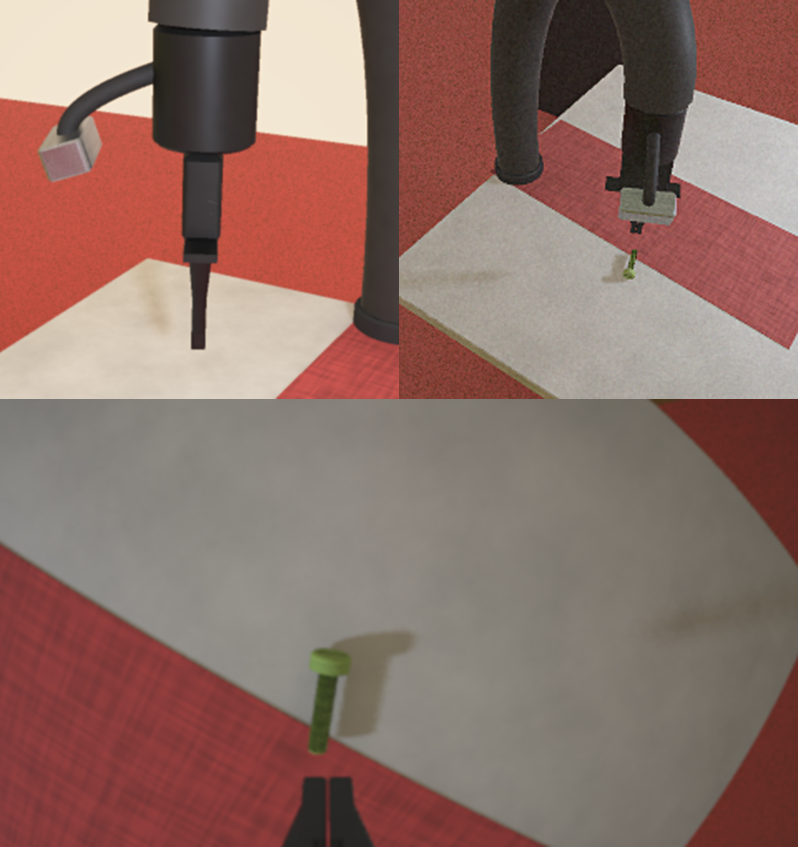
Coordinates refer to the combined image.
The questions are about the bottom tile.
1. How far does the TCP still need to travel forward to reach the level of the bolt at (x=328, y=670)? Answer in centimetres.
7cm
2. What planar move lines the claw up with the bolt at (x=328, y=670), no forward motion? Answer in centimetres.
Right: 0cm and up: 2cm
